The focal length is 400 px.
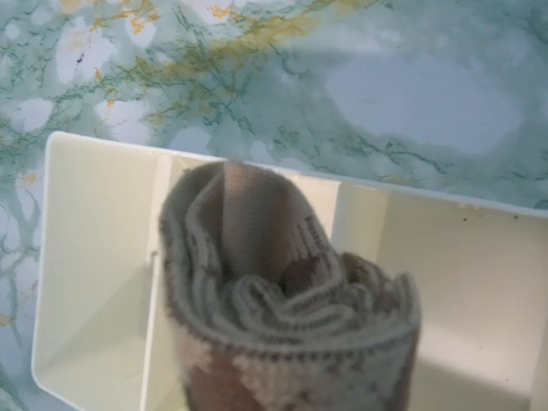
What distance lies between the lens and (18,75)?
12.57 inches

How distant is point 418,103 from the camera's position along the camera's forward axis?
17.6 cm

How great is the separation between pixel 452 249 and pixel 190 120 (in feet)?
0.516

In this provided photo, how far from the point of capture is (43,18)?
0.303 meters

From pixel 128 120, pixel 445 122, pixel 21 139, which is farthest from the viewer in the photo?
pixel 21 139

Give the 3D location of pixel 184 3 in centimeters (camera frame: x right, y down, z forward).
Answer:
(-5.2, -11.0, 23.9)

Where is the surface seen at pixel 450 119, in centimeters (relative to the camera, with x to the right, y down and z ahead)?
(7.6, -3.4, 17.0)

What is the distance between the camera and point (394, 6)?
0.598 ft

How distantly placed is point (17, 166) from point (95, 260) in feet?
0.545

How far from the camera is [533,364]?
0.149 meters

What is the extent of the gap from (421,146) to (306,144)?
5.5 cm

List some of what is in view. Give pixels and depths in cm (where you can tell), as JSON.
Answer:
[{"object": "white tray", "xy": [91, 267], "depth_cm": 20.9}, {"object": "rolled socks", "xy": [289, 378]}]

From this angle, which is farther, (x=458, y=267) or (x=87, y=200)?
(x=87, y=200)

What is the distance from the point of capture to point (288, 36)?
0.679 ft

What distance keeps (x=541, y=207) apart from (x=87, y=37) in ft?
0.940

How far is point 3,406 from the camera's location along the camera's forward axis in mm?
333

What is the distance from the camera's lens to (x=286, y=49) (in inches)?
8.19

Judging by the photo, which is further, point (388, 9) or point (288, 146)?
point (288, 146)
